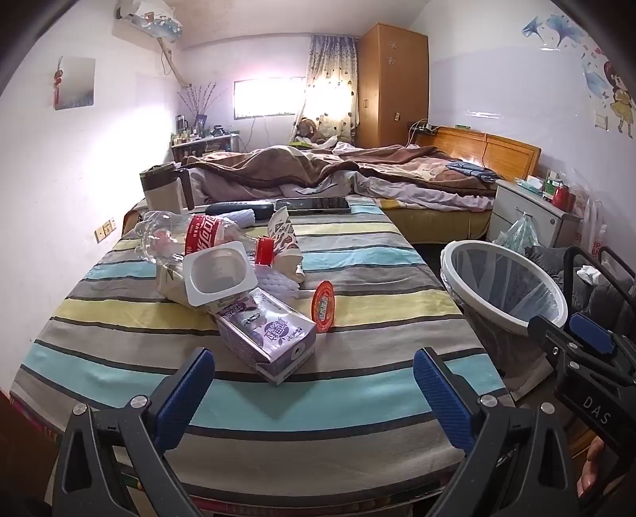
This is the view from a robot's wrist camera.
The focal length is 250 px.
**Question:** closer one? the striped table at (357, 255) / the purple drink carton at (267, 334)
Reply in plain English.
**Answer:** Looking at the striped table at (357, 255) and the purple drink carton at (267, 334), what sits nearer the lens is the purple drink carton.

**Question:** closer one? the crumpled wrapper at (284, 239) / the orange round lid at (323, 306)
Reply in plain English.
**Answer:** Looking at the crumpled wrapper at (284, 239) and the orange round lid at (323, 306), what sits nearer the lens is the orange round lid.

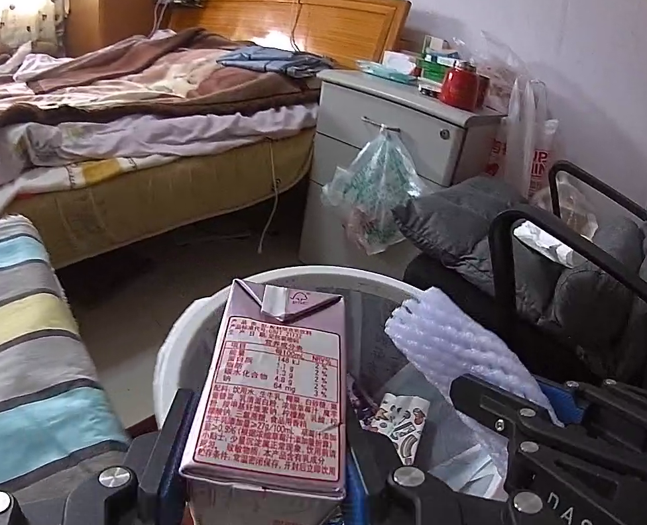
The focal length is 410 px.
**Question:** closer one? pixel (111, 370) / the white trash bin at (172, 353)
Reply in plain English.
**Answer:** Looking at pixel (111, 370) and the white trash bin at (172, 353), what sits nearer the lens is the white trash bin at (172, 353).

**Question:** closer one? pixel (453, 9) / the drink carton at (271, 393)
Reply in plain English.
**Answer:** Looking at pixel (453, 9) and the drink carton at (271, 393), what sits nearer the lens is the drink carton at (271, 393).

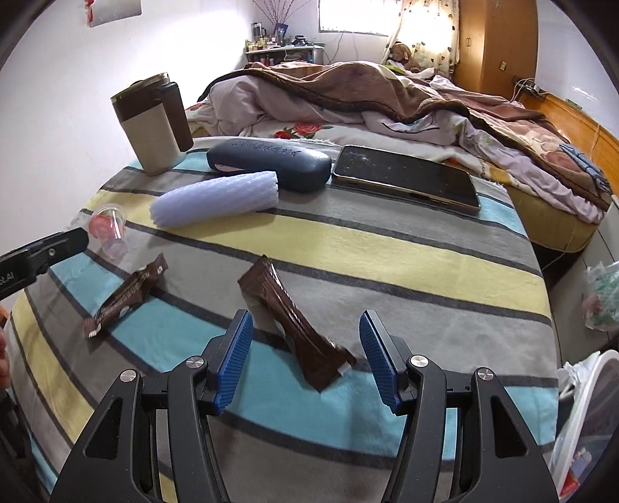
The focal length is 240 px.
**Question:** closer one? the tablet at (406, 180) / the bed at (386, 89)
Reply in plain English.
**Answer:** Looking at the tablet at (406, 180) and the bed at (386, 89), what sits nearer the lens is the tablet.

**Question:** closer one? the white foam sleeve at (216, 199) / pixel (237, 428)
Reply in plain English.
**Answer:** Looking at the white foam sleeve at (216, 199) and pixel (237, 428), what sits nearer the lens is pixel (237, 428).

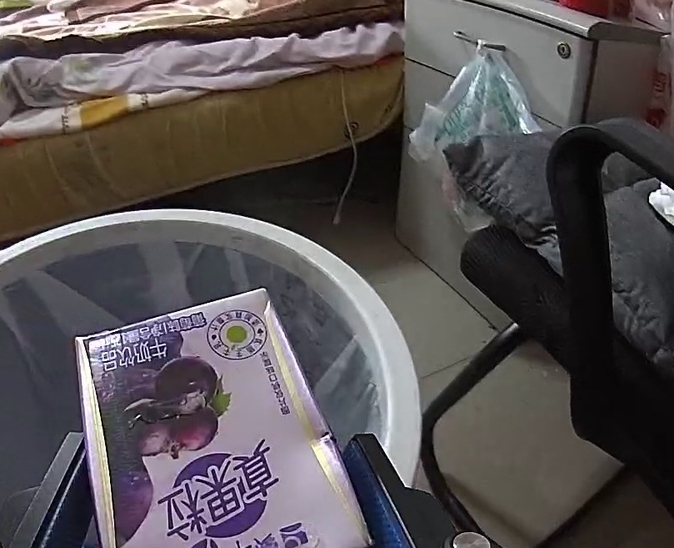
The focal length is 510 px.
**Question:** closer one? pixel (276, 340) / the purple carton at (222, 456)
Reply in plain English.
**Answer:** Looking at pixel (276, 340) and the purple carton at (222, 456), what sits nearer the lens is the purple carton at (222, 456).

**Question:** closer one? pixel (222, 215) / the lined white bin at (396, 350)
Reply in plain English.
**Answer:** Looking at pixel (222, 215) and the lined white bin at (396, 350), what sits nearer the lens is the lined white bin at (396, 350).

